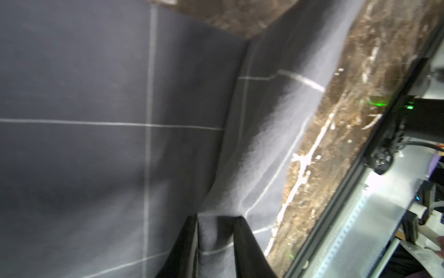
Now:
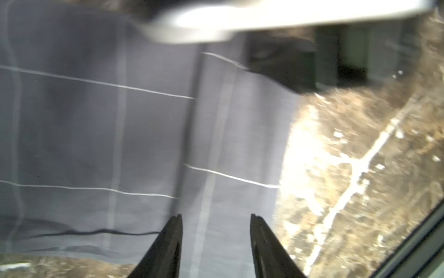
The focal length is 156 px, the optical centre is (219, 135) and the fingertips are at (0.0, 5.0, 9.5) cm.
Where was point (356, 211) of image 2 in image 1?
[300, 199]
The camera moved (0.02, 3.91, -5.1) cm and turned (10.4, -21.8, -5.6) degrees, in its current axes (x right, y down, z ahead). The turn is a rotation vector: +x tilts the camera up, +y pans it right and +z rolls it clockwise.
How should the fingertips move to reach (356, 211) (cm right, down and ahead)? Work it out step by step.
In image 1: (300, 199)
Lens distortion: small
With the camera's turn undone = (300, 199) rotated by (-10.4, 21.8, 5.6) degrees = (407, 285)
Disparity in y = 285 - 211 = 74 px
Pixels from centre = 285 - 135 = 150 px
Depth = (focal length × move down - pixels from centre × move ahead) / disparity = (156 × 3.91 - 150 × (-5.1)) / 74 = (609.96 - (-765)) / 74 = 1374.96 / 74 = 18.6 cm
Right of the camera ≈ 16.4 cm
Down from the camera ≈ 8.5 cm
Offset = (right, down, depth) - fingertips = (16.4, 8.5, 18.6) - (0.0, 5.0, 9.5) = (16.4, 3.5, 9.1) cm
Is that point where the fingertips would close? no
